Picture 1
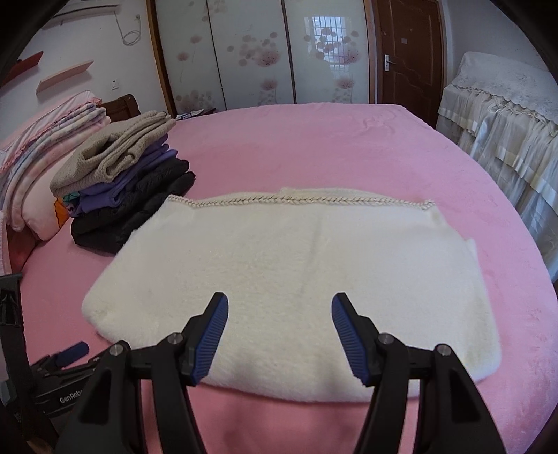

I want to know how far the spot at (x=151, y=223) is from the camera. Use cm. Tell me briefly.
That's 36 centimetres.
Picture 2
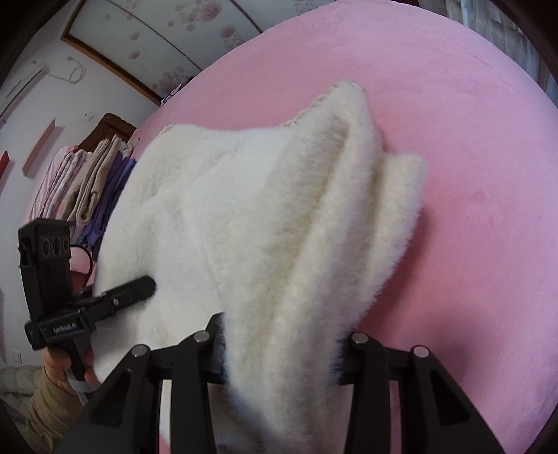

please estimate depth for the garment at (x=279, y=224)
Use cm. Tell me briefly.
Approximately 9 centimetres.
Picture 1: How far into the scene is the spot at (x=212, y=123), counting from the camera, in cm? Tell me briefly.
Close to 101 centimetres.
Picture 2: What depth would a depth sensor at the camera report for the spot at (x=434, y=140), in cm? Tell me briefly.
I'd say 13 centimetres.
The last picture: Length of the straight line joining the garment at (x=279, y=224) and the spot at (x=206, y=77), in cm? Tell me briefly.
Approximately 111 centimetres.
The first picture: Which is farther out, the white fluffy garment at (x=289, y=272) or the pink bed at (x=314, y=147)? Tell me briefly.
I'd go with the pink bed.
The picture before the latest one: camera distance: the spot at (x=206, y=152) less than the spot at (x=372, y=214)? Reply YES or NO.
NO
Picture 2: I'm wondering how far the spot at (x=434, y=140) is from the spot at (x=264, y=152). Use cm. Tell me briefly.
They're about 15 centimetres apart.
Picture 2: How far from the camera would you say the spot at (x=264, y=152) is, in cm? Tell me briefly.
Roughly 15 centimetres from the viewpoint.
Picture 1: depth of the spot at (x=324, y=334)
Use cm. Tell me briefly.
Around 19 centimetres.
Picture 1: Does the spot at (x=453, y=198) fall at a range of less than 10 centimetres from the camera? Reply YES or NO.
NO
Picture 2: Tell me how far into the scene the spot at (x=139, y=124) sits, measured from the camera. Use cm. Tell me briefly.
160 centimetres.
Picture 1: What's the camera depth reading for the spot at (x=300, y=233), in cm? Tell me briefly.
31 centimetres.
